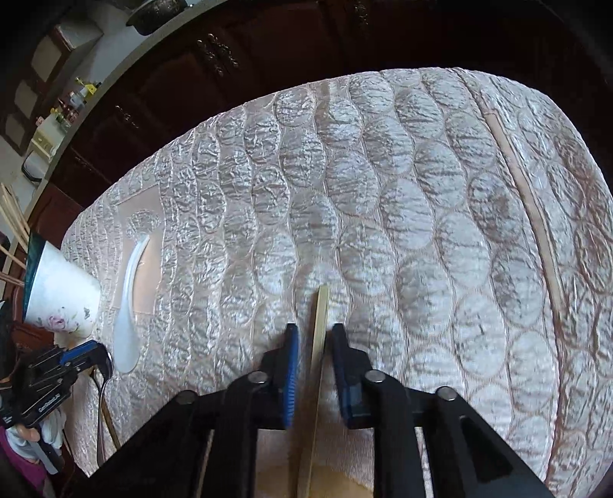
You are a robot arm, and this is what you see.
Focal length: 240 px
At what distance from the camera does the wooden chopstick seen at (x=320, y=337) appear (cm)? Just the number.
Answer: 12.3
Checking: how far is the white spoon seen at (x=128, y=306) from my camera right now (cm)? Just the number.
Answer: 18.2
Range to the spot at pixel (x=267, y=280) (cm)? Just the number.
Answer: 14.8
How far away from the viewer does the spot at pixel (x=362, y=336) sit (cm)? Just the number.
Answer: 11.8
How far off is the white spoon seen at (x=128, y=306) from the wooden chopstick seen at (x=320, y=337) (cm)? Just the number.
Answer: 19.4
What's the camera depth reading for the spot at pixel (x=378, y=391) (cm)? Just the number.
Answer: 7.2
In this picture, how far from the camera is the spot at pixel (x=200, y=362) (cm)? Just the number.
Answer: 14.1
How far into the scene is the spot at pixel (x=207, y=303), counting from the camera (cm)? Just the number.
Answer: 15.7
